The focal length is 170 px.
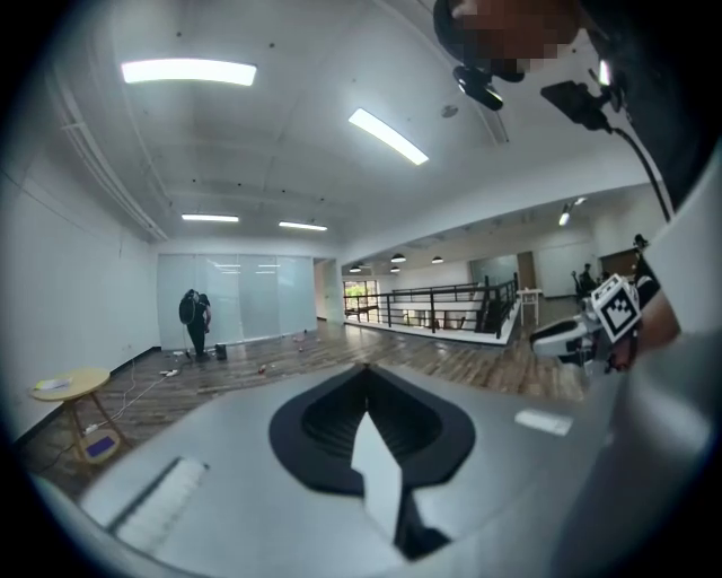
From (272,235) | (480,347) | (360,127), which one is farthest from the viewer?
(272,235)

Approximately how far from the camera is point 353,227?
15.132 ft

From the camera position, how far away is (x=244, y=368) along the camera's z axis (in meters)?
2.10

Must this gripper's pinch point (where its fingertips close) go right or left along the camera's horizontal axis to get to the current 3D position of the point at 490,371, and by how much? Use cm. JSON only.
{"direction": "right", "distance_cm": 144.4}

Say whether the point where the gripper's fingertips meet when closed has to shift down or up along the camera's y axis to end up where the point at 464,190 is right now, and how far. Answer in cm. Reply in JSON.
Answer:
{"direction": "up", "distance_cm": 158.6}

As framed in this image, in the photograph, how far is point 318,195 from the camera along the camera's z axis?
3.66m

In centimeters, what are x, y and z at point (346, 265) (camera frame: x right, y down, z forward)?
(-42.2, -57.5, 510.7)

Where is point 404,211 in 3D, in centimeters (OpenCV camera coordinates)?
(88.8, -149.7, 328.4)

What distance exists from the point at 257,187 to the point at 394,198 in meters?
2.89

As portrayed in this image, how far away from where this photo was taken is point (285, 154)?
7.411ft

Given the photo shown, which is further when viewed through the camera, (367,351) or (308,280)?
(308,280)

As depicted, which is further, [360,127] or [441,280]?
[441,280]

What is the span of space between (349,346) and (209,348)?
10.121ft

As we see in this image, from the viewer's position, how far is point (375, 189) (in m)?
3.60

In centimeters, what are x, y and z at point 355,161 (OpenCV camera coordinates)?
(-9.0, -221.7, 270.0)

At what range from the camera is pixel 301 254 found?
14.475 ft

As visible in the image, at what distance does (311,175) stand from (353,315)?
3.94m

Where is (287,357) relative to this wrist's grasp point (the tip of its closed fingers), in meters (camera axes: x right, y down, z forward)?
(-1.235, 1.153, 2.487)

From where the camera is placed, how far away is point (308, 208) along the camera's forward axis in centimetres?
375.8

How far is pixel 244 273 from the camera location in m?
3.55

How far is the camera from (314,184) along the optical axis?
321.1 cm

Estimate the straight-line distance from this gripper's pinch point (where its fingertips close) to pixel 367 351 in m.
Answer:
2.80

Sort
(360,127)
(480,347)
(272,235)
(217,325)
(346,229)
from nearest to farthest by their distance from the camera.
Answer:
1. (360,127)
2. (480,347)
3. (217,325)
4. (272,235)
5. (346,229)

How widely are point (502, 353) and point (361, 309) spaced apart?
3653 millimetres

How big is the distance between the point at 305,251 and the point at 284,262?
0.64 m

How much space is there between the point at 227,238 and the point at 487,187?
5.18 meters

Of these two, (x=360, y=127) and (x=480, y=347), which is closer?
(x=360, y=127)
